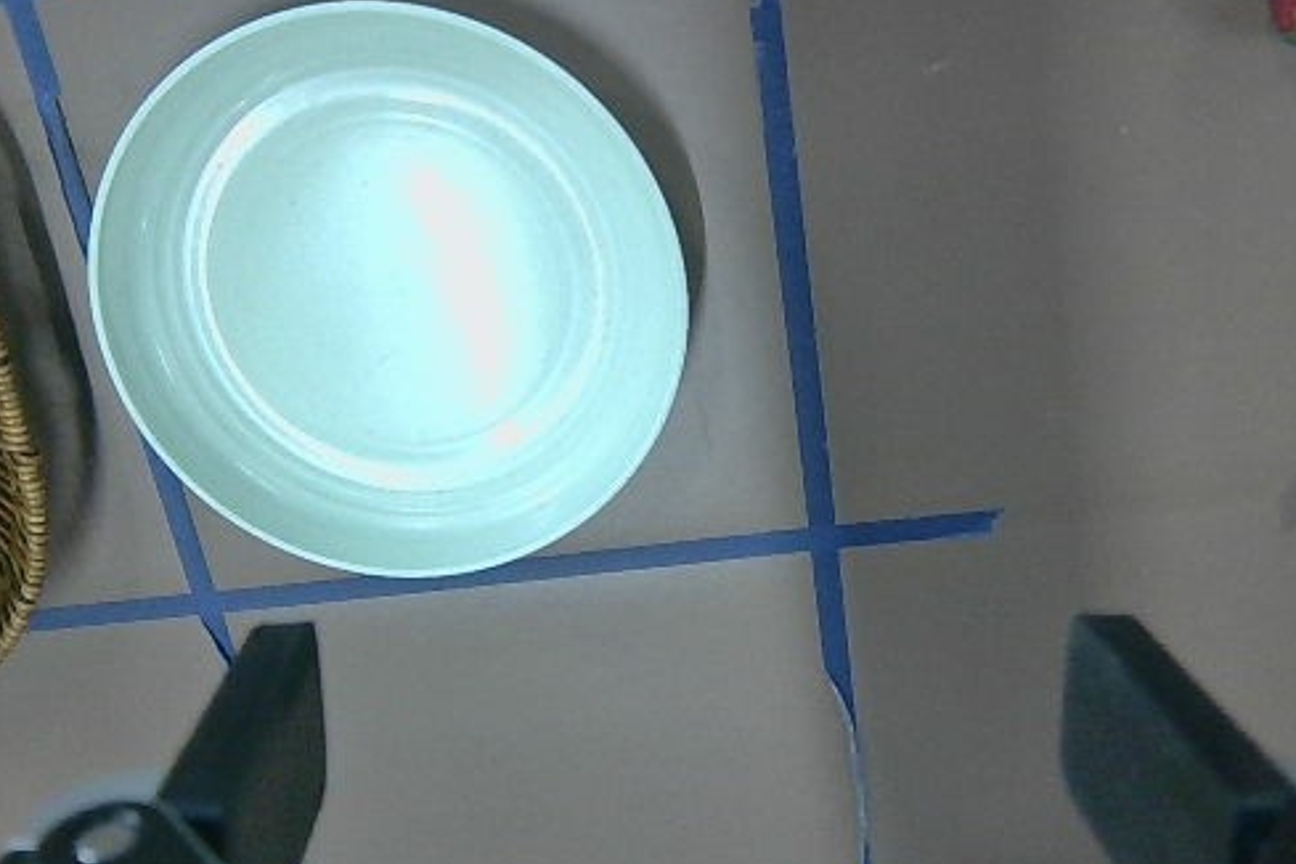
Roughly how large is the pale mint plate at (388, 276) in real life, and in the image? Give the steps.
Actual size ~ 19.5 cm
Edges: (173, 72), (602, 502)
Apparent size = sqrt((602 - 173)**2 + (502 - 72)**2) = 607 px
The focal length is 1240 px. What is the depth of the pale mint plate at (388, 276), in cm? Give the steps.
Distance from the camera = focal length * actual size / apparent size = 1240 * 19.5 / 607 = 39.8 cm
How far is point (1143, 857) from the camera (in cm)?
12.2
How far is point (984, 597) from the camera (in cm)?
45.3
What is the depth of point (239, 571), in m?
0.475
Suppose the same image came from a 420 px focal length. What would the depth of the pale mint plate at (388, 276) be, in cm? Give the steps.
Distance from the camera = focal length * actual size / apparent size = 420 * 19.5 / 607 = 13.5 cm
